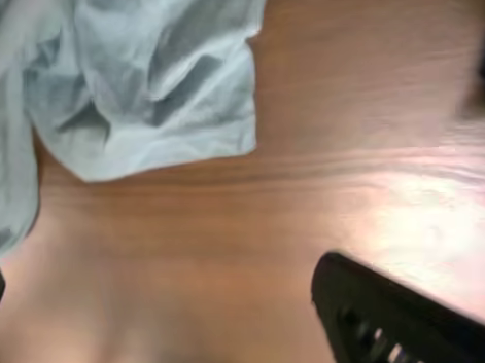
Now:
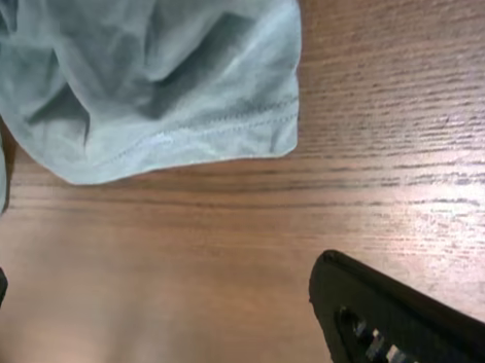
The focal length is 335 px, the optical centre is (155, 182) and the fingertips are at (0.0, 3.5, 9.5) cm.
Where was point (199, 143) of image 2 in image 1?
[186, 146]
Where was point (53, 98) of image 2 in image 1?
[78, 112]
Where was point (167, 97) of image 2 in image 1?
[165, 111]
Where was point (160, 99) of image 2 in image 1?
[160, 112]
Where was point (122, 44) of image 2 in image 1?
[133, 75]
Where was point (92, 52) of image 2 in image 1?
[112, 80]
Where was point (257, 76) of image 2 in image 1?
[227, 98]
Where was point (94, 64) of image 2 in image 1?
[113, 88]
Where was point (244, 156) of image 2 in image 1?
[219, 155]
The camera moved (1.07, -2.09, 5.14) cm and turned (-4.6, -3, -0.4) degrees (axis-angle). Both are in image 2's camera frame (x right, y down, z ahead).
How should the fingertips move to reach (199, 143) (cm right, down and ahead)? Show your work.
Match in image 1: (186, 146)
Lens distortion: small
With the camera's turn undone = (186, 146) rotated by (4.6, 3, 0.4) degrees = (205, 118)
Disparity in y = 118 - 143 = -25 px
Pixels from centre = 118 - 182 = -64 px
Depth = (focal length * move down - pixels from centre * move ahead) / disparity = (335 * (-2.09) - (-64) * 5.14) / (-25) = (-700.15 - (-328.96)) / (-25) = -371.19 / (-25) = 14.8 cm
Right of the camera = (x - centre x) * depth / focal length = (199 - 155) * 14.8 / 335 = 1.9 cm
Down from the camera = (y - centre y) * depth / focal length = (143 - 182) * 14.8 / 335 = -1.7 cm
Offset = (right, down, depth) - fingertips = (1.9, -1.7, 14.8) - (0.0, 3.5, 9.5) = (1.9, -5.2, 5.3) cm
If I closed now, would that point be between the fingertips? no
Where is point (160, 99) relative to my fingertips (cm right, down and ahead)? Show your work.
Match in image 1: (160, 112)
Lens distortion: small
With the camera's turn undone = (160, 112) rotated by (4.6, 3, 0.4) degrees = (178, 83)
Disparity in x = 178 - 160 = 18 px
Pixels from centre = 178 - 155 = 23 px
Depth = (focal length * move right - pixels from centre * move ahead) / disparity = (335 * 1.07 - 23 * 5.14) / 18 = (358.45 - 118.22) / 18 = 240.23 / 18 = 13.3 cm
Right of the camera = (x - centre x) * depth / focal length = (160 - 155) * 13.3 / 335 = 0.2 cm
Down from the camera = (y - centre y) * depth / focal length = (99 - 182) * 13.3 / 335 = -3.3 cm
Offset = (right, down, depth) - fingertips = (0.2, -3.3, 13.3) - (0.0, 3.5, 9.5) = (0.2, -6.8, 3.8) cm
If I closed now, would that point be between the fingertips? no
